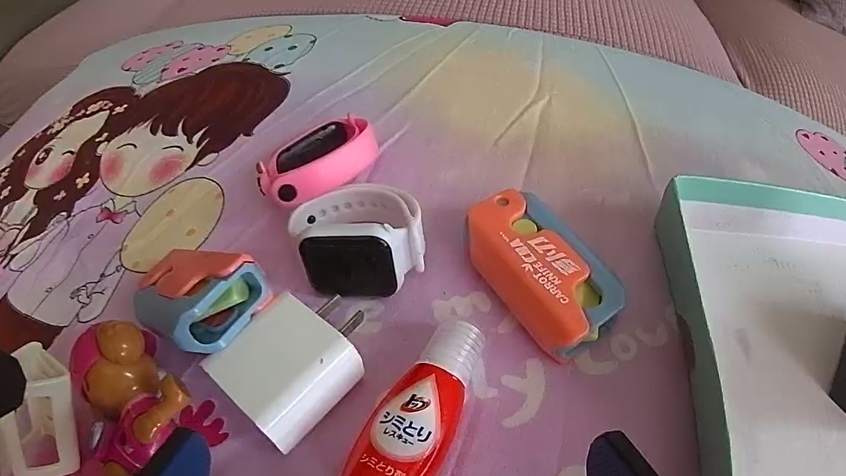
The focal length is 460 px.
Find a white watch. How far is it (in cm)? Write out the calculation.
Position in the image: (359, 235)
Opposite edges: (294, 240), (424, 240)
Size in the image = 424 − 294 = 130 px
Real size ≈ 4.9 cm
Distance = focal length × real size ÷ size in the image = 460 × 4.9 ÷ 130 = 17.3 cm
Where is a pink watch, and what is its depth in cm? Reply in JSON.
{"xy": [355, 149], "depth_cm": 19.5}
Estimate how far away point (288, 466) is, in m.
0.149
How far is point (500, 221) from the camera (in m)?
0.172
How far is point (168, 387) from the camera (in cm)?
13.7
